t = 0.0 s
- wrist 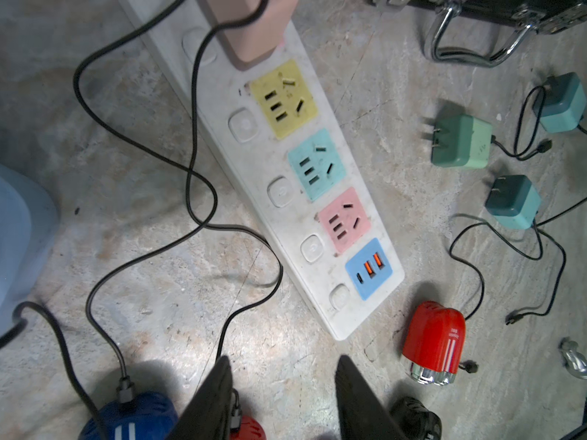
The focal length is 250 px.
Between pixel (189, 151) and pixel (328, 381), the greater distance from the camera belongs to pixel (328, 381).
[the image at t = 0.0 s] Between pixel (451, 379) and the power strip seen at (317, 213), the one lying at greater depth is pixel (451, 379).
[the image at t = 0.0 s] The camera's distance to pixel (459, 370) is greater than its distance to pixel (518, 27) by 5.3cm.
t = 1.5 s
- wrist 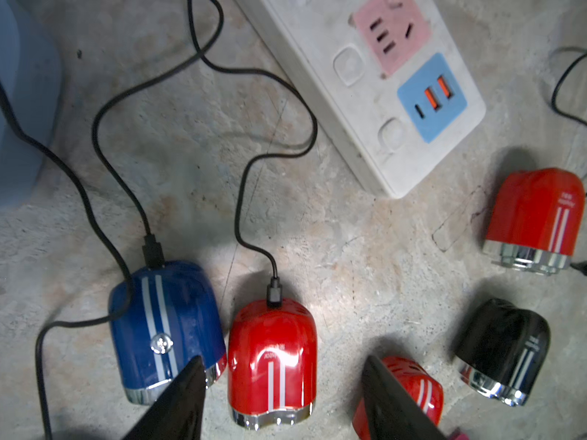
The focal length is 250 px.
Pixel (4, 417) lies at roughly 14.0cm from the camera.
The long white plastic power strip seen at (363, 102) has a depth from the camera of 13.6cm.
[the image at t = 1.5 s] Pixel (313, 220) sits 16.8cm from the camera.
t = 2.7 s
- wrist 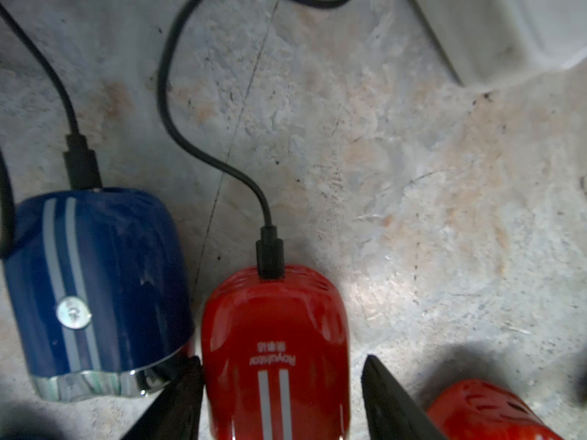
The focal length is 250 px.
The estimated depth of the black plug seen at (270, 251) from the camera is 8.8cm.
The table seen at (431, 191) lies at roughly 10.4cm from the camera.
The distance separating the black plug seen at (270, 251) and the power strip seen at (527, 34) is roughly 9.2cm.
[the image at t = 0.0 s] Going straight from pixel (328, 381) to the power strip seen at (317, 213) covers 14.9cm.
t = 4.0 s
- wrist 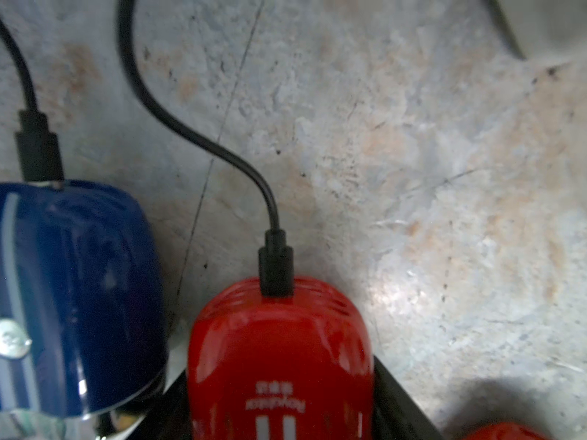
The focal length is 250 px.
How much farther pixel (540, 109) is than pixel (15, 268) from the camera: 2.2cm.
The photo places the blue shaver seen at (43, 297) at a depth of 5.7cm.
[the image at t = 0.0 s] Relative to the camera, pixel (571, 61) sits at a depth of 32.3cm.
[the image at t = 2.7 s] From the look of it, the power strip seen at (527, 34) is 6.8cm from the camera.
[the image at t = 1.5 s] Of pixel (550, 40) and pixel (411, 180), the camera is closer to pixel (411, 180).
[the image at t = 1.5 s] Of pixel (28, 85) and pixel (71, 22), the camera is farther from pixel (71, 22).
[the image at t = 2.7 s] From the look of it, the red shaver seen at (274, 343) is 7.7cm from the camera.
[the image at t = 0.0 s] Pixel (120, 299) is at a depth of 14.9cm.
